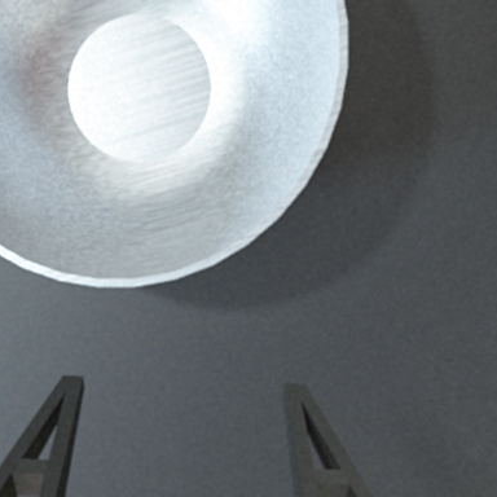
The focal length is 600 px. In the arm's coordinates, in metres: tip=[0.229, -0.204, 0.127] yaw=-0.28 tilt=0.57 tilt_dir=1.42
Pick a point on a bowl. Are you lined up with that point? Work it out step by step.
Bowl: pixel (117, 123)
Spot straight below the gripper: (214, 287)
Error right in the image ~ -0.050 m
Error up in the image ~ 0.080 m
Image right, in the arm's axes = (cos(yaw), sin(yaw)) = (cos(-0.28), sin(-0.28)) = (0.961, -0.276)
Image up, in the arm's axes = (-sin(yaw), cos(yaw)) = (0.276, 0.961)
Move = error right * image right + error up * image up = -0.050 * (0.961, -0.276) + 0.080 * (0.276, 0.961) = (-0.026, 0.091) m
New position = tip + move = (0.229, -0.204) + (-0.026, 0.091) = (0.203, -0.113) m
Length of the move = sqrt((-0.026)**2 + 0.091**2) = 0.095 m
Lined up (within 0.02 m)? 0.095 >= 0.02, so no
